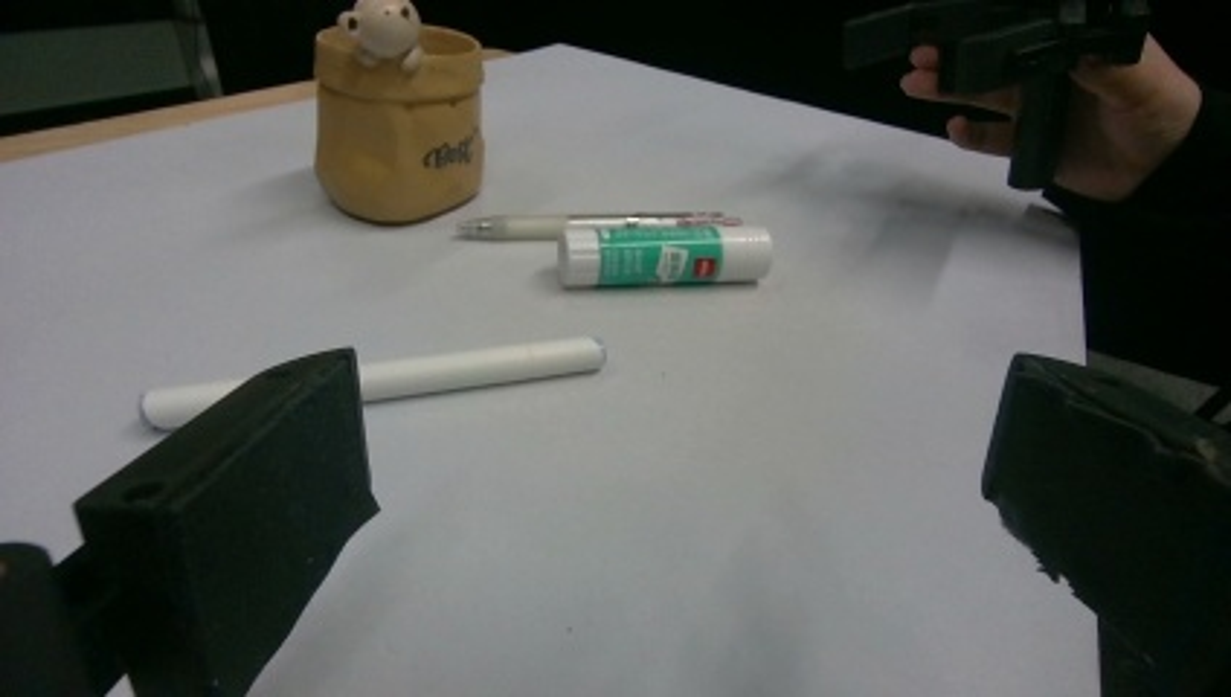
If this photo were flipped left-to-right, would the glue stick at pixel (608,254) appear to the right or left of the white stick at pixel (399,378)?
Left.
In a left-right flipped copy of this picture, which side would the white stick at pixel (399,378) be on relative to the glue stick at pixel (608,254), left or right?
Right.
